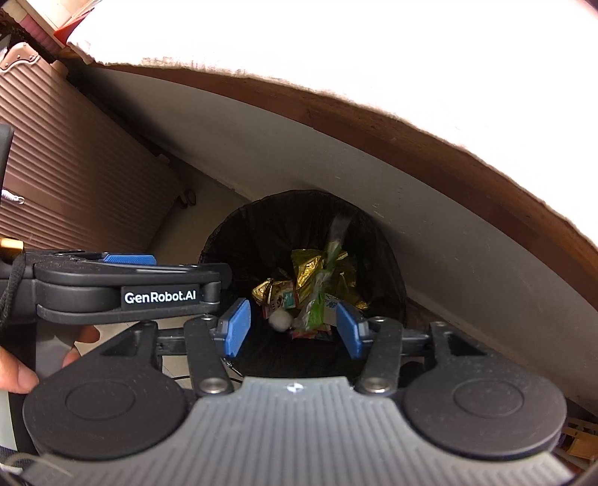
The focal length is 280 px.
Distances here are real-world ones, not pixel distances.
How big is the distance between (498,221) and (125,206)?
81.2 centimetres

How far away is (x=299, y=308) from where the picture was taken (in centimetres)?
48.2

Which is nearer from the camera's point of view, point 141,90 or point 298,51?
point 298,51

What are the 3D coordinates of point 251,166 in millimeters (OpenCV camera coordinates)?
(-82, -132, 489)

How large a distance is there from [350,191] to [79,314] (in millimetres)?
307

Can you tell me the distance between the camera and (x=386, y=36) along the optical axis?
12.3cm

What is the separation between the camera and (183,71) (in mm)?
166

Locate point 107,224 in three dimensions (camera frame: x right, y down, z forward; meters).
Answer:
(-0.524, -0.040, 0.644)

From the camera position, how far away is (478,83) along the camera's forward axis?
105mm

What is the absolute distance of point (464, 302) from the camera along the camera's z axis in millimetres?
416

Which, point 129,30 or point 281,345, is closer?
point 129,30

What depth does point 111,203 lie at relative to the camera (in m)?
0.628

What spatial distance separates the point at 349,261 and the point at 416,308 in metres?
0.272

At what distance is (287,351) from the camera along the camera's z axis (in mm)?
446

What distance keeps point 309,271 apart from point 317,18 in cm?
39.2

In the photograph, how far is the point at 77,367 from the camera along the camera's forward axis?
0.165ft

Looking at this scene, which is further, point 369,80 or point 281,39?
point 281,39

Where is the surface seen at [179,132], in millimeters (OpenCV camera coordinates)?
(-274, -248, 579)

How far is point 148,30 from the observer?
0.619 feet

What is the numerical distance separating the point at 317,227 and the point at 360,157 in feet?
0.671

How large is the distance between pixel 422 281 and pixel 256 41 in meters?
0.446

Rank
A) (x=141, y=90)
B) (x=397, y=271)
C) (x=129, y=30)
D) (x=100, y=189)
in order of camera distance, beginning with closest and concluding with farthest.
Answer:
1. (x=129, y=30)
2. (x=397, y=271)
3. (x=141, y=90)
4. (x=100, y=189)

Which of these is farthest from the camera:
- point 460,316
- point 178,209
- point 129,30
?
point 178,209
